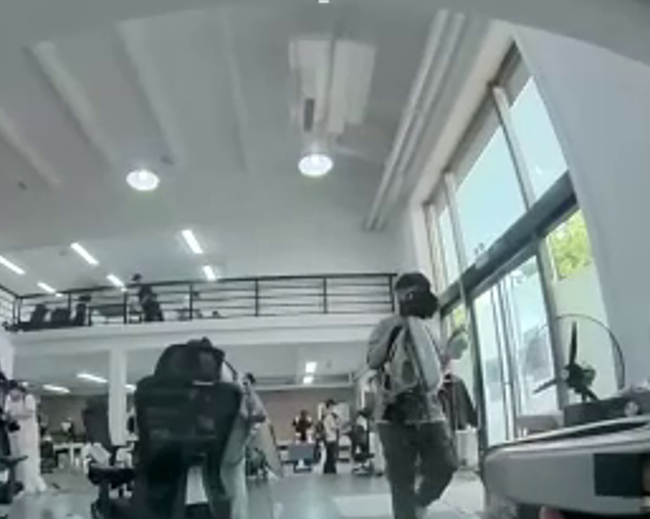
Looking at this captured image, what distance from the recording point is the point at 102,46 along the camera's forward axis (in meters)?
4.854

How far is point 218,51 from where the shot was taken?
5.332 m

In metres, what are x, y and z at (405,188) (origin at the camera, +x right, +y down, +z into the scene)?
(1.423, -1.279, 6.995)

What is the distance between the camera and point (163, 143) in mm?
6707

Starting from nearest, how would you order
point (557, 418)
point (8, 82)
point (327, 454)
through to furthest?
1. point (557, 418)
2. point (8, 82)
3. point (327, 454)

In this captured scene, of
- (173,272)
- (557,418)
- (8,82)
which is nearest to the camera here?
(557,418)

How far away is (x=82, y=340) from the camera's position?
20.056ft

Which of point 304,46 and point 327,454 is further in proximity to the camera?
point 327,454

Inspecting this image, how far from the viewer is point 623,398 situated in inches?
53.85

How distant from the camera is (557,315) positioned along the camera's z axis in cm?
350.0

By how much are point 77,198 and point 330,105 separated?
5015mm

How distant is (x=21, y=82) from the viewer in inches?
190.66

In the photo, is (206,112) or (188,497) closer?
(188,497)

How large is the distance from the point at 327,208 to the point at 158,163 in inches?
133.16

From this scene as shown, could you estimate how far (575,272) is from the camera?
3333 millimetres

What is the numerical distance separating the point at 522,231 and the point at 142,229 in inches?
251.73

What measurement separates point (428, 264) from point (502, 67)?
10.674 feet

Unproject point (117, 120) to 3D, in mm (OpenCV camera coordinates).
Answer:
(-3361, -2493, 6073)

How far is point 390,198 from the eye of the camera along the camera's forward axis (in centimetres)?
730.0

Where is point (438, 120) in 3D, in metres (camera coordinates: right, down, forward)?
(1.593, -2.011, 5.528)

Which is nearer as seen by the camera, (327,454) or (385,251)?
(327,454)

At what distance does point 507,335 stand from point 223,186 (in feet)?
18.576

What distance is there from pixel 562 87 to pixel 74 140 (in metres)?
6.994
